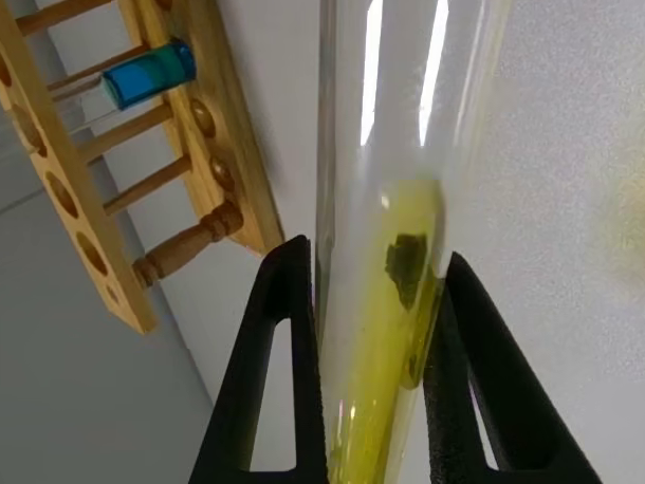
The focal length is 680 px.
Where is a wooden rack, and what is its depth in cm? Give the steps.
Pixel: (170, 11)
Endpoints: (16, 126), (221, 22)
Apparent size = sqrt((221 - 16)**2 + (126 - 22)**2) = 230 px
Actual size ~ 9.3 cm
Distance from the camera = focal length * actual size / apparent size = 680 * 9.3 / 230 = 27.5 cm
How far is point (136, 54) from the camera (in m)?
0.316
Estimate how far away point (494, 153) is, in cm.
21.0
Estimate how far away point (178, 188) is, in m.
0.432
